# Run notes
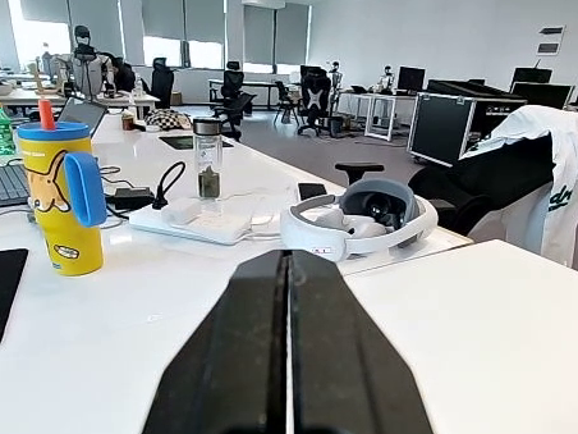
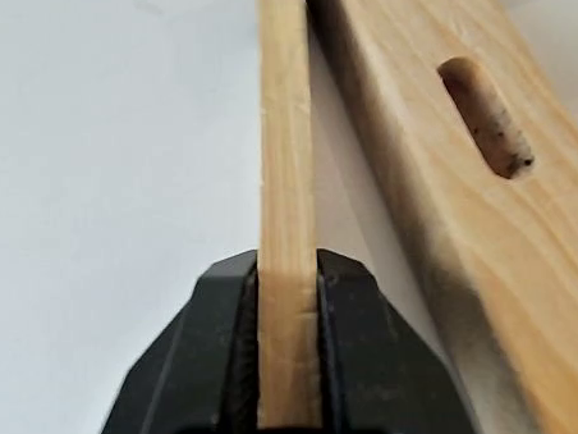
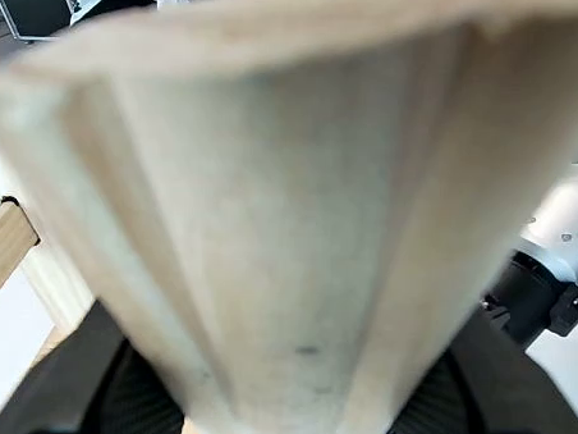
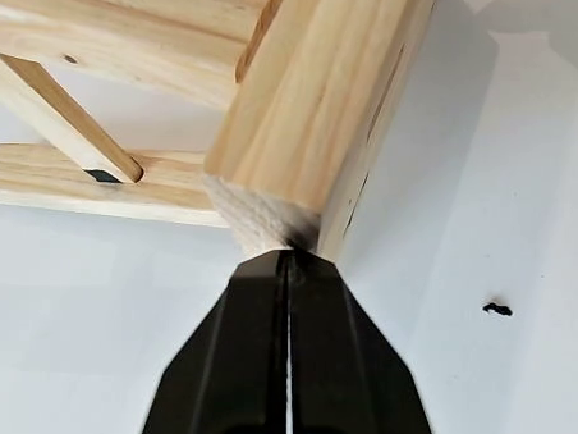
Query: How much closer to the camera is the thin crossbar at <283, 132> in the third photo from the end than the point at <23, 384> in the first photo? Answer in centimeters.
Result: 28
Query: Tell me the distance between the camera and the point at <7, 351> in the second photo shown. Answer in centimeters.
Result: 9
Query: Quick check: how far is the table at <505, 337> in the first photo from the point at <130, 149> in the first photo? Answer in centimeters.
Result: 135
